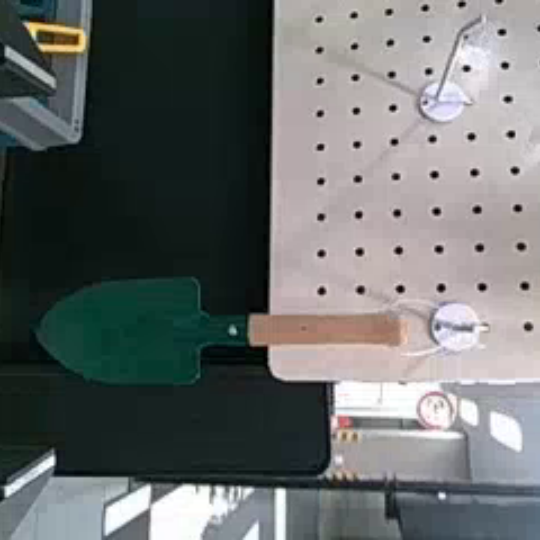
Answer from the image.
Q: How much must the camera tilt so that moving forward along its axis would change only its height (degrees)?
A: 11
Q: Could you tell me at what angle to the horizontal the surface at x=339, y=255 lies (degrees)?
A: 5
